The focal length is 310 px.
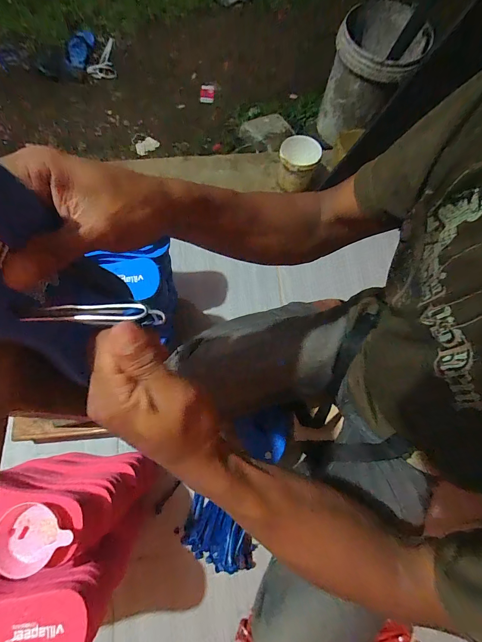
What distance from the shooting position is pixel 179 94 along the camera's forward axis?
130.9cm

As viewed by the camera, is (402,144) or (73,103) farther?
(73,103)

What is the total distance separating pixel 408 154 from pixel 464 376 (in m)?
0.184

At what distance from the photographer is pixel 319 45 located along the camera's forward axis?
1.453 m

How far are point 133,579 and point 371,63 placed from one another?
1.464 meters

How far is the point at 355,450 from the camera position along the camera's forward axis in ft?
1.487

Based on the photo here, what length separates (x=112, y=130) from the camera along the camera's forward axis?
52.53 inches

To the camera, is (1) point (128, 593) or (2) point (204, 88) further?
(2) point (204, 88)

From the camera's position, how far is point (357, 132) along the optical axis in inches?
37.01

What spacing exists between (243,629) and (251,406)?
446 mm

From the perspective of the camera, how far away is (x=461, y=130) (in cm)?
22.7

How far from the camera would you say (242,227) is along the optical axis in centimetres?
26.5

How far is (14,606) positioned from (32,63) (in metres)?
1.885

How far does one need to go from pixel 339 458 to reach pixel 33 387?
0.406m

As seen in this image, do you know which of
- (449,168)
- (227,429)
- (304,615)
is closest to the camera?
(449,168)

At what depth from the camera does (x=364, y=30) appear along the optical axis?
3.349 ft

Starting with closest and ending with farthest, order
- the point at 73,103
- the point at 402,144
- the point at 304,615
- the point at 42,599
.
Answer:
the point at 402,144 < the point at 304,615 < the point at 42,599 < the point at 73,103

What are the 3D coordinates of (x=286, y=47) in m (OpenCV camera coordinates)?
(0.209, -1.257, 1.421)

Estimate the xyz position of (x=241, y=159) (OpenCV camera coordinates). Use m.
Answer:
(0.000, -0.538, 1.030)

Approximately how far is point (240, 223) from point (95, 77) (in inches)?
66.31

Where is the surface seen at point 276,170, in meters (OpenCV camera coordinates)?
(0.118, -0.498, 1.025)

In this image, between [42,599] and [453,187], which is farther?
[42,599]

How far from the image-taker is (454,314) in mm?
247
